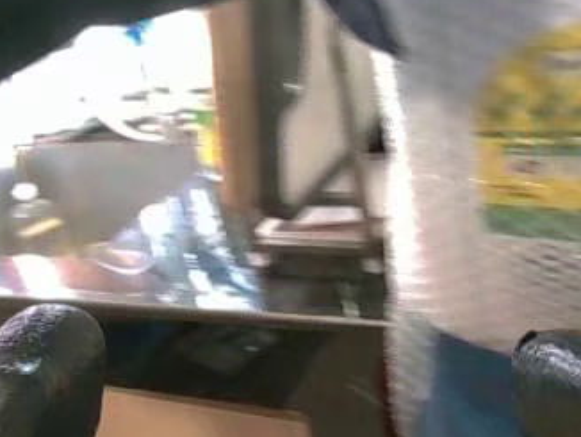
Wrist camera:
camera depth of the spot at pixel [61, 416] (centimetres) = 7.5
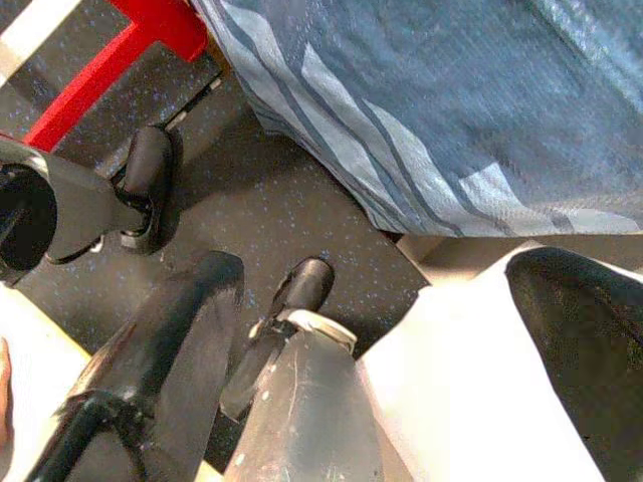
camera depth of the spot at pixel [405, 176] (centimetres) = 30.2
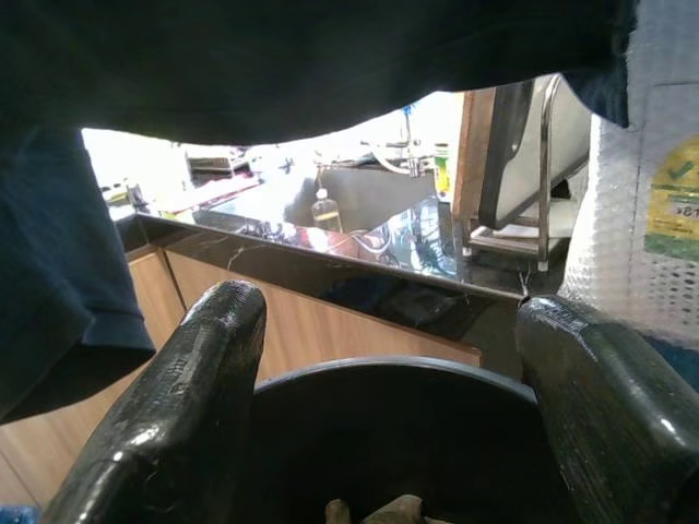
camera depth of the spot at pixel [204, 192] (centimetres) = 128.2
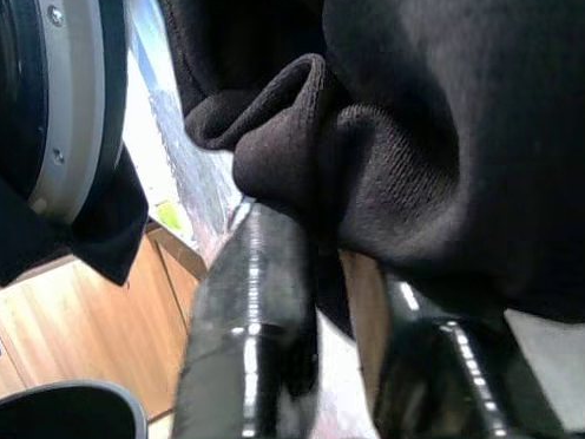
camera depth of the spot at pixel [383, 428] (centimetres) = 7.2
